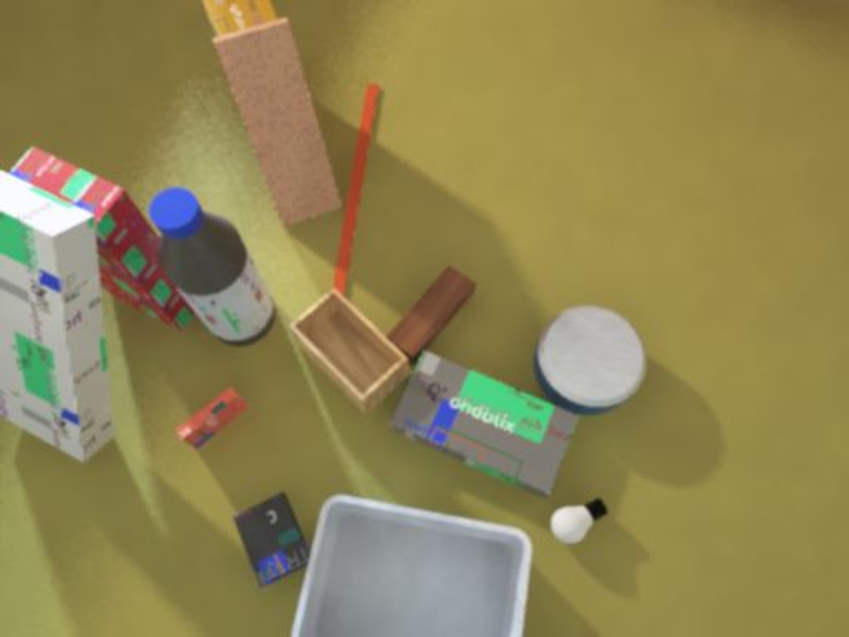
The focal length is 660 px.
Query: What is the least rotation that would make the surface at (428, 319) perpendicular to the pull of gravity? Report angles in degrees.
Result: 1
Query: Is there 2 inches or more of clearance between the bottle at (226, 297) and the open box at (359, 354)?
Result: No
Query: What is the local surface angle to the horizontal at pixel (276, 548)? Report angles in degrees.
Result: 0
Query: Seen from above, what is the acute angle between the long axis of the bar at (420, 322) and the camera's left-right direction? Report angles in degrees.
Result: 52
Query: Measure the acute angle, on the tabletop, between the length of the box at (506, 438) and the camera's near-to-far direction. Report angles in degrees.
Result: 66
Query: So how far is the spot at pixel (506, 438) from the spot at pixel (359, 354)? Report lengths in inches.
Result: 6
